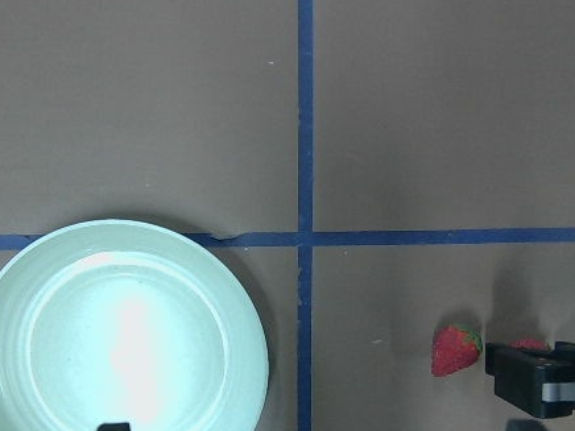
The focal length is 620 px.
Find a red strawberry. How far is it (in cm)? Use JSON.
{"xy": [456, 347], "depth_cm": 42.1}
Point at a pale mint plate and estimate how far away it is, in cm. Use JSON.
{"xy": [114, 322], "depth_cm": 42.5}
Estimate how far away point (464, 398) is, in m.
0.44
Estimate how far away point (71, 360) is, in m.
0.43
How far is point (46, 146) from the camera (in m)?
0.41
